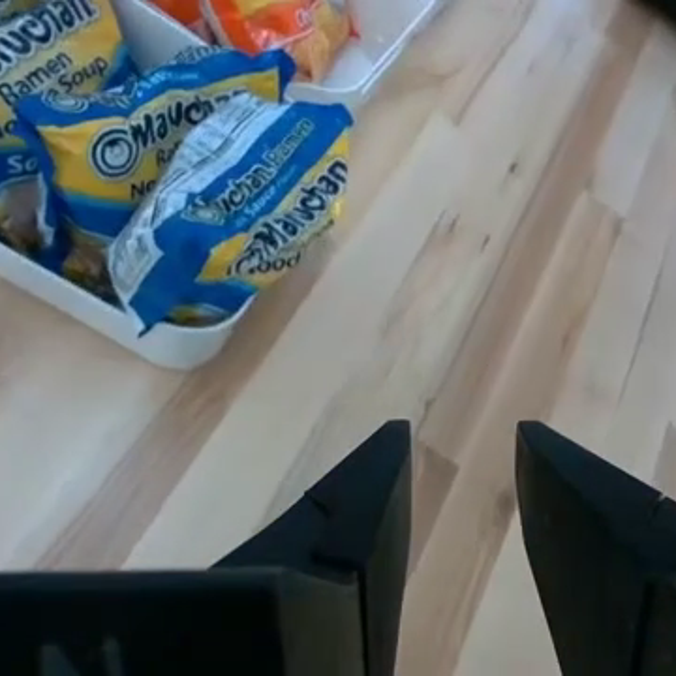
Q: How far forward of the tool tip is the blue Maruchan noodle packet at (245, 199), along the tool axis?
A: 16.4 cm
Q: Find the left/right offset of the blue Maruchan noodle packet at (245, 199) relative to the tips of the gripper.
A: 7.9 cm left
